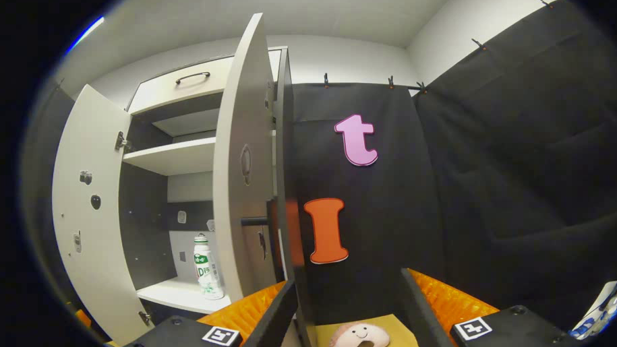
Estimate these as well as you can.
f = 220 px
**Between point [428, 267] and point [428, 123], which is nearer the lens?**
Point [428, 267].

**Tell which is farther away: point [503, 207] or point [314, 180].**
Point [314, 180].

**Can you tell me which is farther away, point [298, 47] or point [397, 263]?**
Point [298, 47].

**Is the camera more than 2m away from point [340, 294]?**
No.

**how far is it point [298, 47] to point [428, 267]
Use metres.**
2.095m.

